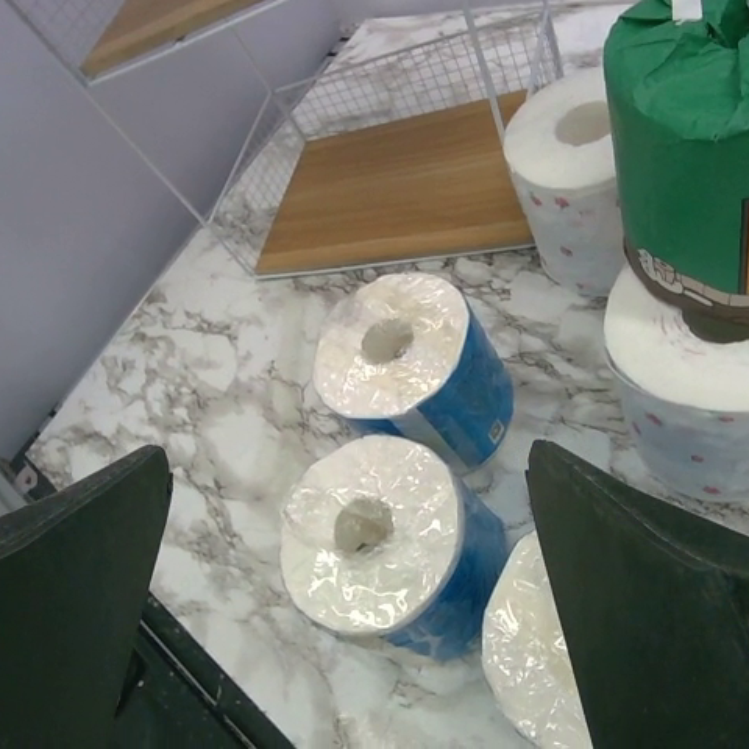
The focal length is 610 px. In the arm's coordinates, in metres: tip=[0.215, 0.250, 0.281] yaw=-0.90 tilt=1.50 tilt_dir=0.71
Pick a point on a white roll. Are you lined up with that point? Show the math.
White roll: pixel (726, 390)
Where the gripper would land, going straight down: (519, 615)
Error right in the image ≈ 0.109 m
Error up in the image ≈ 0.077 m
Image right, in the arm's axes = (cos(yaw), sin(yaw)) = (cos(-0.90), sin(-0.90)) = (0.622, -0.783)
Image up, in the arm's axes = (-sin(yaw), cos(yaw)) = (0.783, 0.622)
Move = error right * image right + error up * image up = 0.109 * (0.622, -0.783) + 0.077 * (0.783, 0.622) = (0.128, -0.037) m
Goal = tip + move = (0.215, 0.250) + (0.128, -0.037) = (0.343, 0.213) m
Distance to move = sqrt(0.128^2 + (-0.037)^2) = 0.133 m
Lined up (within 0.02 m)? 0.133 >= 0.02, so no
